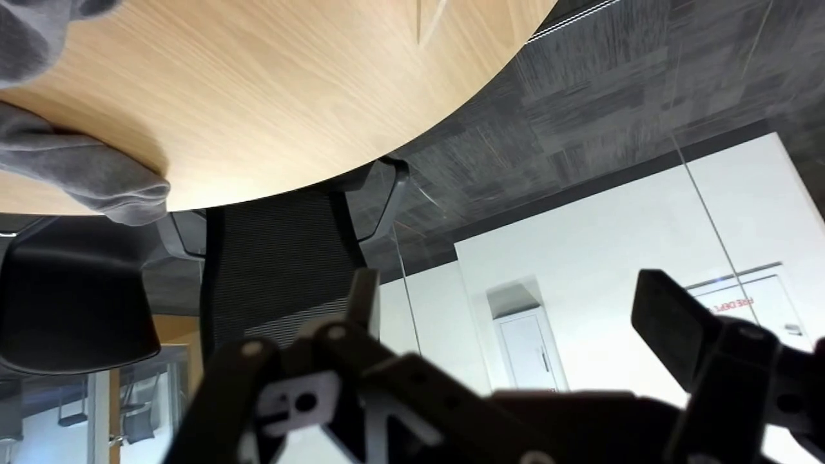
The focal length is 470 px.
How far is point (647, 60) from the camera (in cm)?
198.2
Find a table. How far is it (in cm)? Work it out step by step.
Position in the image: (291, 96)
Edges: (17, 105), (461, 105)
Size in the image = 461 - 17 = 444 px
Actual size ≈ 50.7 cm
Depth = focal length · actual size / size in the image = 470 · 50.7 / 444 = 53.7 cm
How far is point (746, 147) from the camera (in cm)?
299.3
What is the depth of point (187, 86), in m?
0.514
